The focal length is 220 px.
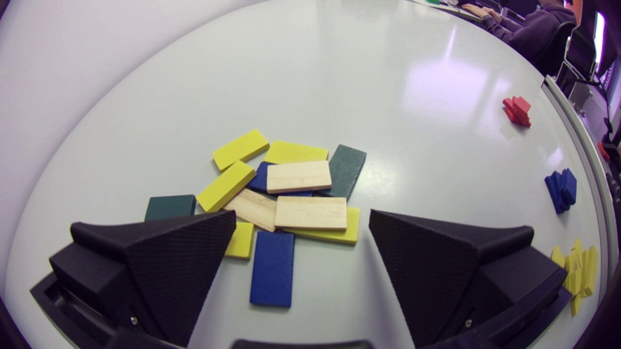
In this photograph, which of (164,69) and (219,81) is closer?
(219,81)

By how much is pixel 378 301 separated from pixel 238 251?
0.266 ft

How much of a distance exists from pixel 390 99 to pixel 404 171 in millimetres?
87

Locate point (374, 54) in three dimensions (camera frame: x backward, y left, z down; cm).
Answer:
(-26.5, -10.0, -14.3)

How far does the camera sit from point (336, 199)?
124 millimetres

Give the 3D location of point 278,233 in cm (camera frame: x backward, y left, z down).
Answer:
(-11.8, 1.2, 4.2)

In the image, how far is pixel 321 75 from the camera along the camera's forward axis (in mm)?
231

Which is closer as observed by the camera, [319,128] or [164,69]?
[319,128]

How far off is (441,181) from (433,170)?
0.42 inches

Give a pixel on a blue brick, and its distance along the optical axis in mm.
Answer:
(272, 268), 105 mm

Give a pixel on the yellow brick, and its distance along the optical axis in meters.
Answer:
(240, 240), 0.116 meters

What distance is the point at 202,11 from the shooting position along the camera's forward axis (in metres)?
0.493

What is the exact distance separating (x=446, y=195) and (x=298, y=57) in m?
0.233

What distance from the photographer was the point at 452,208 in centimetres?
12.0

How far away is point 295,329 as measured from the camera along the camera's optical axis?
8.7 centimetres

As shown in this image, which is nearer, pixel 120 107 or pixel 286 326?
pixel 286 326

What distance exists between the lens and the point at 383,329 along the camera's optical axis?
0.082 m

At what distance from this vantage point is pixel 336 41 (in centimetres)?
30.0

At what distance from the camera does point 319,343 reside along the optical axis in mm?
81
